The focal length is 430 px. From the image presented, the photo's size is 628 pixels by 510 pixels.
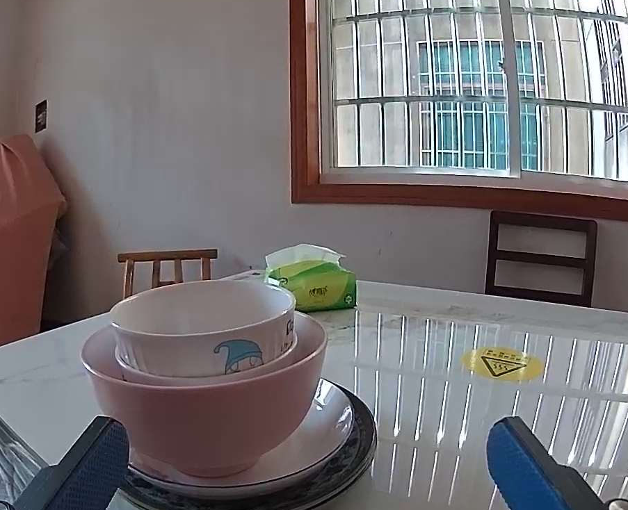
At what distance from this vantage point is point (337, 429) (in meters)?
0.267

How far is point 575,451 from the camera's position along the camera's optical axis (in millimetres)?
264

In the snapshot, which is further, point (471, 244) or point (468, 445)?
point (471, 244)

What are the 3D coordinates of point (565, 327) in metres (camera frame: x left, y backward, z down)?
(-0.381, -0.563, 0.102)

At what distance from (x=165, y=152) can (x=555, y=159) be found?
157.8 centimetres

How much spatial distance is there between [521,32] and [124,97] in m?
1.776

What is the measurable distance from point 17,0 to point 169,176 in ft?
7.582

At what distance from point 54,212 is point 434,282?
1.942 meters

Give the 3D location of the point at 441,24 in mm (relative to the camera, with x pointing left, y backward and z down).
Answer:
(-479, -1415, -887)

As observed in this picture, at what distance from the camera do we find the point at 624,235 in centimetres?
105.3

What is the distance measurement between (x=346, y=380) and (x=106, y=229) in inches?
78.39

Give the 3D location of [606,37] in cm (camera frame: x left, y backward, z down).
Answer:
(-104.3, -113.0, -81.4)

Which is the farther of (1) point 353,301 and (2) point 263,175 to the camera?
(2) point 263,175

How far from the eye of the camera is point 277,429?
21.0 cm

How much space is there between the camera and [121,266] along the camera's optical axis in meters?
2.033

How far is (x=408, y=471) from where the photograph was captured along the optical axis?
0.877ft

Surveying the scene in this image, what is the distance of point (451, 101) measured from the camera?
1453mm

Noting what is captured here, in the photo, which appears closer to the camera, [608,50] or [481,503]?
[481,503]

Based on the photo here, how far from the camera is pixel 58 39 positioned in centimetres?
212.5

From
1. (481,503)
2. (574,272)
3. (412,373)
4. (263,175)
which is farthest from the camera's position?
(263,175)

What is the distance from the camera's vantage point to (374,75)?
157.4 centimetres

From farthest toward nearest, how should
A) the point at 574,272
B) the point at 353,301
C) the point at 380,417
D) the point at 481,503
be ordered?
the point at 574,272
the point at 353,301
the point at 380,417
the point at 481,503

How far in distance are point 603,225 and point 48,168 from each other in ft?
9.241
